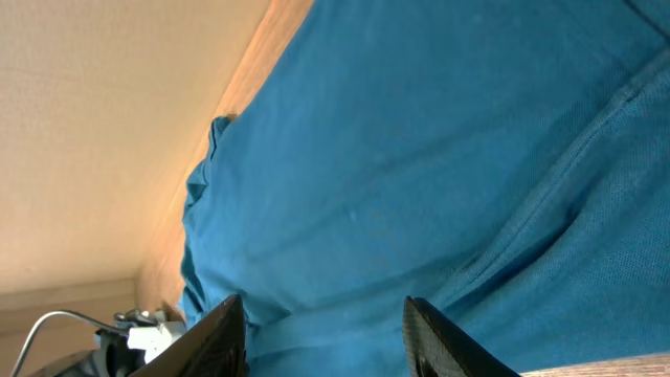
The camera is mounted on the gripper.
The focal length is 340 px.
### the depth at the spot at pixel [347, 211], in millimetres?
324 mm.

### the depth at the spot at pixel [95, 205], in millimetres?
688 mm.

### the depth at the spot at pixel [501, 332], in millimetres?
214 mm.

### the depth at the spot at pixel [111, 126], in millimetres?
528 mm.

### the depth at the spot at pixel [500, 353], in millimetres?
214 mm.

